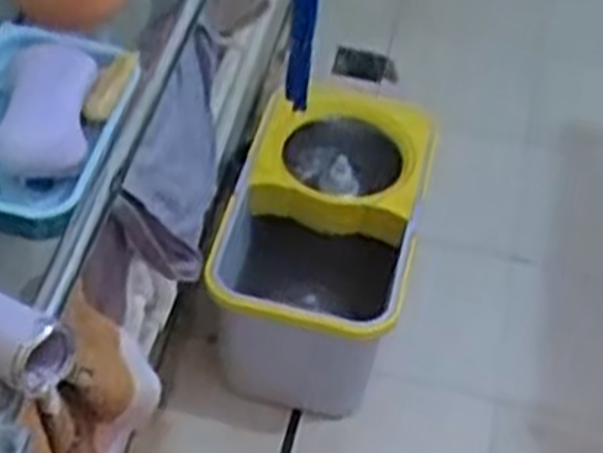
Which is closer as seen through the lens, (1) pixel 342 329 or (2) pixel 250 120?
(1) pixel 342 329

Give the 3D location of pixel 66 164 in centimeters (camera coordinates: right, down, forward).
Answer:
(-11.3, -3.0, 53.0)

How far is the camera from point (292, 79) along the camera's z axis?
4.209ft

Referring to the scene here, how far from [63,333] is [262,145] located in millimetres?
1092

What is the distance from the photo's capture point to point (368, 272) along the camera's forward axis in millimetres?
1599

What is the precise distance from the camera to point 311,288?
5.158ft

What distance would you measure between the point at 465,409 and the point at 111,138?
43.46 inches

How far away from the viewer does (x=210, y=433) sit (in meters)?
1.57

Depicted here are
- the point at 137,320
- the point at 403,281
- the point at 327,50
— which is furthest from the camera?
the point at 327,50

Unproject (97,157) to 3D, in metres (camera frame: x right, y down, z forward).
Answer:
(-0.098, -0.033, 0.529)

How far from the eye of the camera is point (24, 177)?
1.749 feet

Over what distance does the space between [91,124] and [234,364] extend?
1002 millimetres

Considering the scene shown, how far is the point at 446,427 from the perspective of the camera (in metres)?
1.58

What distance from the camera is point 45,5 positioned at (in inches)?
24.42

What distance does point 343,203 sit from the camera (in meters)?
1.57

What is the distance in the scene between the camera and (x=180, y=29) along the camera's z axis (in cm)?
60.4

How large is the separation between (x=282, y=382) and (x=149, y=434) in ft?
0.68

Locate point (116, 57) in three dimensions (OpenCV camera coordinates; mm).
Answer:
(-96, -87, 573)

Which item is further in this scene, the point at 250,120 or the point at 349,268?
the point at 250,120

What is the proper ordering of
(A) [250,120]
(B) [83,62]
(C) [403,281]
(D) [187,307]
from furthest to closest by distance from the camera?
(A) [250,120] > (D) [187,307] > (C) [403,281] > (B) [83,62]

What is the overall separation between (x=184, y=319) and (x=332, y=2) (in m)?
1.26

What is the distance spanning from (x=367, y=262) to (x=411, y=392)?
20.0cm

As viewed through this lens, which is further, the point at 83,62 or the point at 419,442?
the point at 419,442
